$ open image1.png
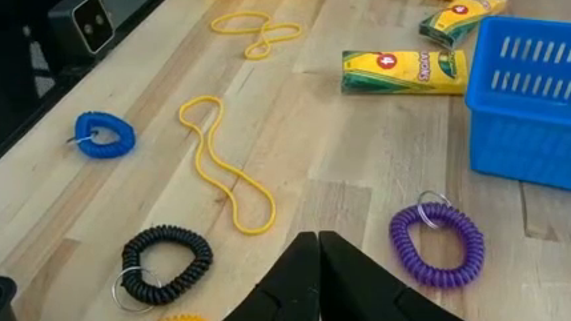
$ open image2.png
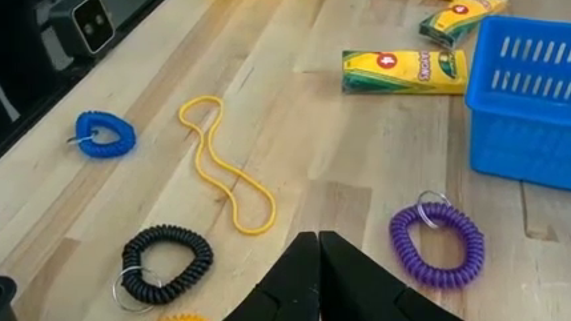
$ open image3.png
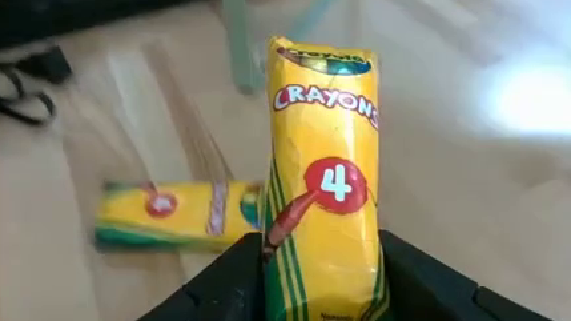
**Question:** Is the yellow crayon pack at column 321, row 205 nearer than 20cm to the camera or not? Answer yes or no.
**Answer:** yes

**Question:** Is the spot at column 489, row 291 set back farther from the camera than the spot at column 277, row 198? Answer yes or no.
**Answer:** no

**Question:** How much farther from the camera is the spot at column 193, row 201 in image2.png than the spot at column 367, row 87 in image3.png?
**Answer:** 17.5cm

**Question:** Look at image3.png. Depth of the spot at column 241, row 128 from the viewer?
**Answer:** 28.3cm

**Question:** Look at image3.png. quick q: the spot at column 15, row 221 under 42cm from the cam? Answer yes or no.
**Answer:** yes

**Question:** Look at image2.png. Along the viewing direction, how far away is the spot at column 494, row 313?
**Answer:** 21.4cm

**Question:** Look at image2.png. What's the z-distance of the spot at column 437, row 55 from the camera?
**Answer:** 34.1cm

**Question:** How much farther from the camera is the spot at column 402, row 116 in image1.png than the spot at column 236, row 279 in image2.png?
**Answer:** 8.9cm

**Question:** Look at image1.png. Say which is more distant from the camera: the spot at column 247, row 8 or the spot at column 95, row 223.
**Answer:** the spot at column 247, row 8

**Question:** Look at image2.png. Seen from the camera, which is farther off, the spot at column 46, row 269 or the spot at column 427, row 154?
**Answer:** the spot at column 427, row 154

